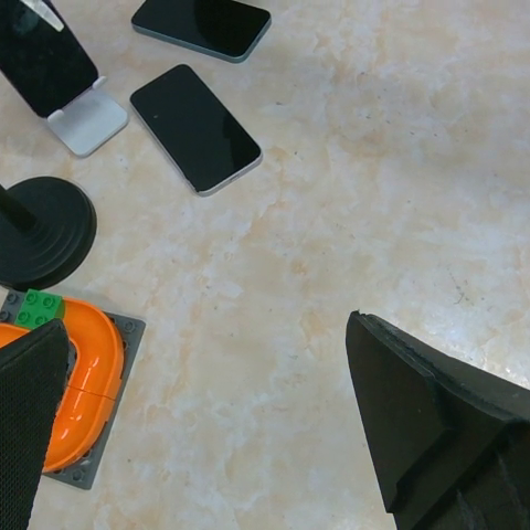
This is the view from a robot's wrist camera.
1. What's the lateral misalignment of the phone stand at (38, 225) relative to the jaws? (Unit: centimetres)
Left 15.5 cm.
2. Current distance from fingertips to the white holder at (86, 124)? (Unit: centimetres)
38.6 cm.
3. Approach-axis distance from fingertips to the phone stand at (38, 225), please. (Unit: centimetres)
21.7 cm.
